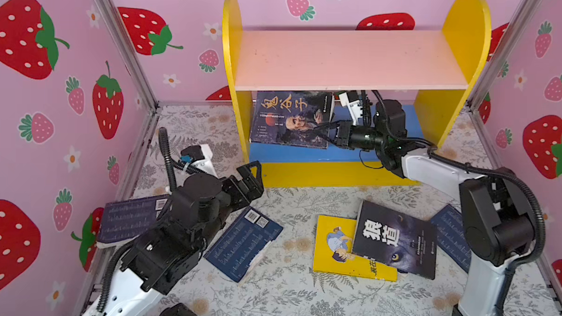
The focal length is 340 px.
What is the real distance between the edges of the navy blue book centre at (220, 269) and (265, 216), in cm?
17.6
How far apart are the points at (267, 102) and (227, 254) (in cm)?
41.1
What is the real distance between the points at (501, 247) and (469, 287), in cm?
16.1
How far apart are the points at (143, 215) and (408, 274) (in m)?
0.73
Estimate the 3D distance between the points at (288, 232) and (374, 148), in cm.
33.7
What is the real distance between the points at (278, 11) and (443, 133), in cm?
58.5
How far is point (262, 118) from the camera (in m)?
0.92
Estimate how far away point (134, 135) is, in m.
1.19
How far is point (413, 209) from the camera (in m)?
0.97
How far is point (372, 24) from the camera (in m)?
1.04
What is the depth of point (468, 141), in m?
1.14
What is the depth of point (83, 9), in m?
0.91
